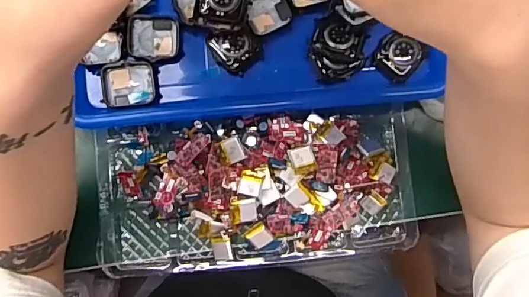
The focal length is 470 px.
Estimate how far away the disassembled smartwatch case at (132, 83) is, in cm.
38.5
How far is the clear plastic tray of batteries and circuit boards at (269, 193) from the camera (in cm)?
38.3
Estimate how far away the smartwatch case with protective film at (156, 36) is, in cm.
38.9
